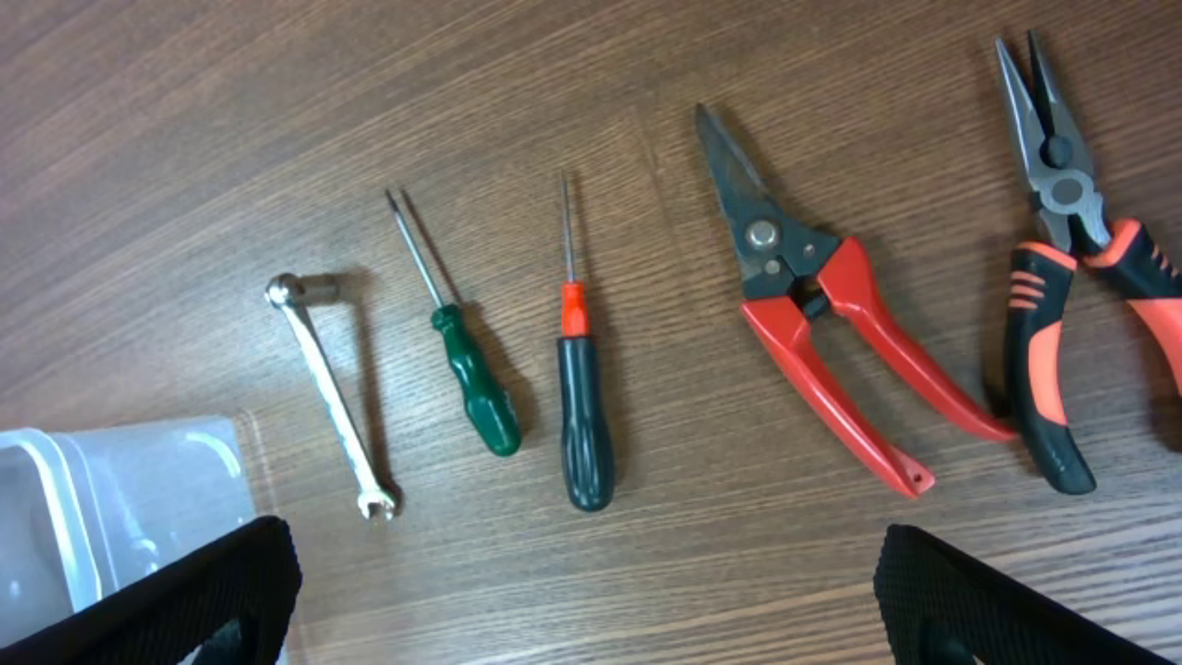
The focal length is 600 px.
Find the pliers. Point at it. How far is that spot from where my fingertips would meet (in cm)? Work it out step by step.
Where the fingertips would meet: pixel (584, 550), depth ~ 9.5 cm
Pliers: pixel (789, 257), depth ~ 23.4 cm
Ahead = object depth - fingertip depth = 23.4 - 9.5 = 13.9 cm
Right of the fingertips ~ 8.0 cm
Down from the fingertips ~ -6.3 cm
Distance = sqrt(ahead**2 + right**2 + down**2) = sqrt(13.9**2 + 8.0**2 + (-6.3)**2) = 17.2 cm
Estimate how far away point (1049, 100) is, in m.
0.21
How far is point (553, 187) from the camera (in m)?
0.27
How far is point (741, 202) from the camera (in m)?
0.24
